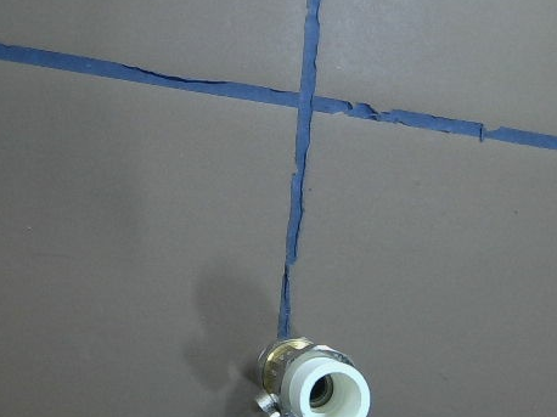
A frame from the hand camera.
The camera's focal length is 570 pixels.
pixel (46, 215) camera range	31.8 cm
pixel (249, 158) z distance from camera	35.2 cm
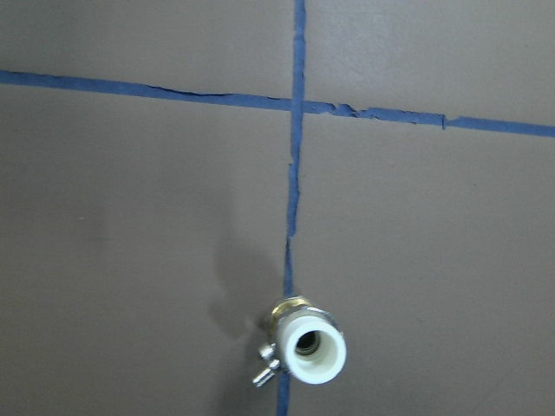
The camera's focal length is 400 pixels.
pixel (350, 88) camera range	32.9 cm
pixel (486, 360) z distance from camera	32.8 cm
